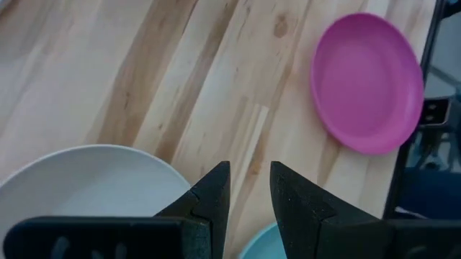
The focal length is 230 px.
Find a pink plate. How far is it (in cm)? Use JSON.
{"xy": [367, 83], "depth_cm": 34.6}
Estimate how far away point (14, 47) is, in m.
0.221
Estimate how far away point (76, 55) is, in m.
0.236
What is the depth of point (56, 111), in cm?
22.9
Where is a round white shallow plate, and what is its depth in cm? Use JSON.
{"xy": [98, 180], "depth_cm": 23.6}
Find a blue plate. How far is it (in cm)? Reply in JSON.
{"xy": [264, 247], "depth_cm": 28.0}
